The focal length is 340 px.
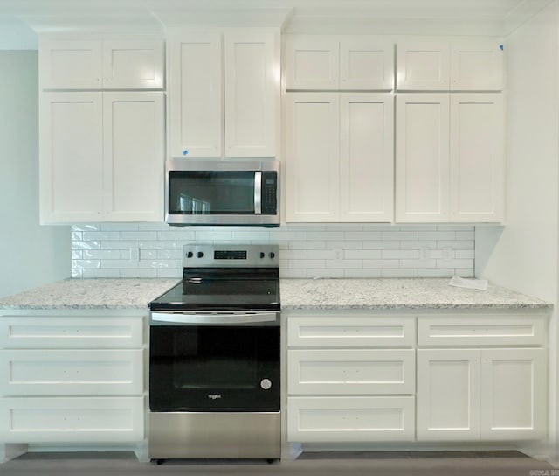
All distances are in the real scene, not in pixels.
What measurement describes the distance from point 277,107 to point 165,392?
1761 mm

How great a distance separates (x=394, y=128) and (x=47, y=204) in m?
2.26

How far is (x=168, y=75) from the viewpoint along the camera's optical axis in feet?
6.84

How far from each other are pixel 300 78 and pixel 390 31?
0.65m

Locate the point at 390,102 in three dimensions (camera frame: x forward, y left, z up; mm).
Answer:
(2145, -711, 861)

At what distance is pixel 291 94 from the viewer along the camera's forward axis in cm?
214

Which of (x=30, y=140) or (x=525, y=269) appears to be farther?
(x=30, y=140)

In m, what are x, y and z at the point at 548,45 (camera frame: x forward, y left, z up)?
(1.83, -1.46, 1.04)

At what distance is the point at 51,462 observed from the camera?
1.88 metres

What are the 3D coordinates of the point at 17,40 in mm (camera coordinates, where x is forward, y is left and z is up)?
(2318, 1810, 1359)

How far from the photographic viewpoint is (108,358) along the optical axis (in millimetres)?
1807

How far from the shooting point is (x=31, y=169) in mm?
2475

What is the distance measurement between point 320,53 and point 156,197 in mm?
1383

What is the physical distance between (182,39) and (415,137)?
1575 millimetres

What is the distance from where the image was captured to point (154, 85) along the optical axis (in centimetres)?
211

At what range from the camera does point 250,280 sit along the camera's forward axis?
2.39m

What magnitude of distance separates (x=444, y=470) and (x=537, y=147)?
1864mm

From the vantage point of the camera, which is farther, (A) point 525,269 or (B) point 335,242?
(B) point 335,242

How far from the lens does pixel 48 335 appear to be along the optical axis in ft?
5.91

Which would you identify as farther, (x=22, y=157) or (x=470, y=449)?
(x=22, y=157)

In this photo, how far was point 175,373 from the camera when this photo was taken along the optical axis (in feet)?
5.87
